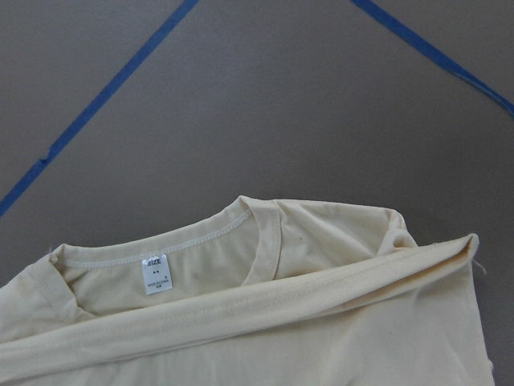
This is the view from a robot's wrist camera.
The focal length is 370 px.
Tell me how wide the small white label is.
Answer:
2.1 cm
